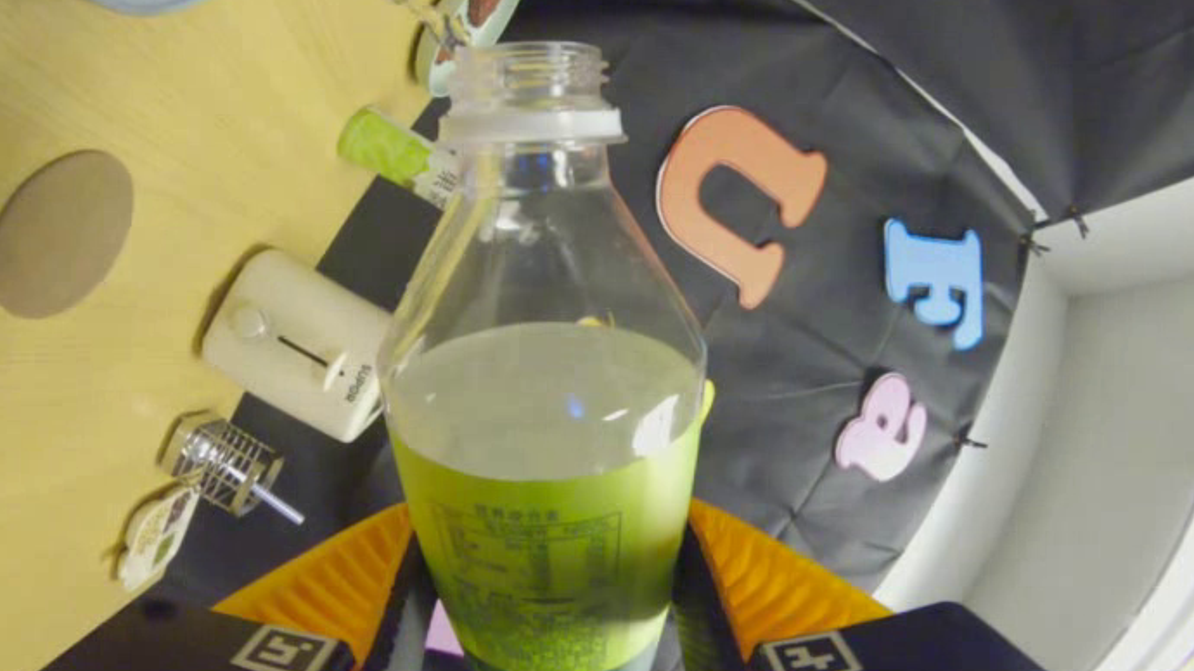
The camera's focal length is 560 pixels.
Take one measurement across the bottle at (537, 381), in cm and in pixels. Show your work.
Real size ≈ 5.7 cm
Opposite edges: (387, 405), (705, 355)
Apparent size = √((705 - 387)² + (405 - 355)²) = 322 px
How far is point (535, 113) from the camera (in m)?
0.091
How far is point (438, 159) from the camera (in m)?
0.521
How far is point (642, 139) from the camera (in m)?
0.818
